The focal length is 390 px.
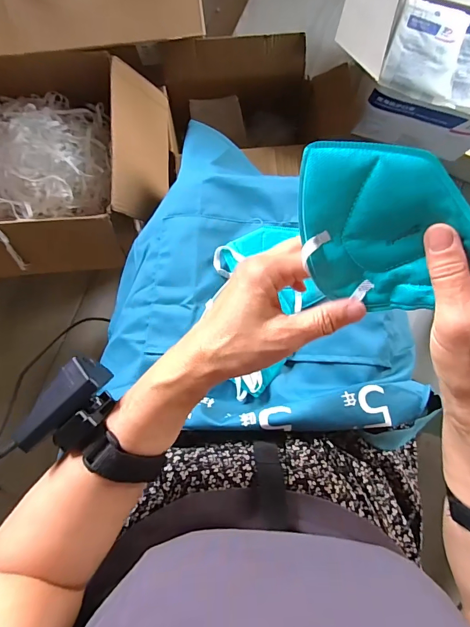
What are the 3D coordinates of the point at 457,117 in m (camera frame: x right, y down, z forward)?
(0.411, -0.361, 0.665)

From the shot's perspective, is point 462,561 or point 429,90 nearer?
point 462,561

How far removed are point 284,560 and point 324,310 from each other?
6.17 inches

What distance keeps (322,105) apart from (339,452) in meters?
0.698

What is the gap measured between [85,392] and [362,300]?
204 mm

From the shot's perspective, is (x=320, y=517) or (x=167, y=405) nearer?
(x=167, y=405)

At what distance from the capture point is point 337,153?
0.221 meters

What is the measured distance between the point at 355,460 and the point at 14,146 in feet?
2.112

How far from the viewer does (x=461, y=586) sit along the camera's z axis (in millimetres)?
329

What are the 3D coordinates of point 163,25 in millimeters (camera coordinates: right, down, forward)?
(-91, -371, 481)

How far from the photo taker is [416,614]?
0.730 feet

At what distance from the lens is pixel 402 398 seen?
0.407 metres

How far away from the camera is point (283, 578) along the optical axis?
23.0 centimetres

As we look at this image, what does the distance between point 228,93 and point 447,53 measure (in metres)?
0.423

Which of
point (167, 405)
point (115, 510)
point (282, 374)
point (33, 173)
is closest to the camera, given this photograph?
point (167, 405)

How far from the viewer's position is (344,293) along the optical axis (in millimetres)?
273

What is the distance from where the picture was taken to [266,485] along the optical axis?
0.345 meters

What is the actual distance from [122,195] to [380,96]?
19.43 inches

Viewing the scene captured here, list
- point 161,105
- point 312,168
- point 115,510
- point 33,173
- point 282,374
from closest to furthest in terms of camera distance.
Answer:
point 312,168 < point 115,510 < point 282,374 < point 33,173 < point 161,105

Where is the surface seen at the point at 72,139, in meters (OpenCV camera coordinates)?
(-0.274, -0.297, 0.656)

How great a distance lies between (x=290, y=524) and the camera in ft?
1.097

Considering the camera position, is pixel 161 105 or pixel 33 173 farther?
pixel 161 105

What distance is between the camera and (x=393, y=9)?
640 millimetres
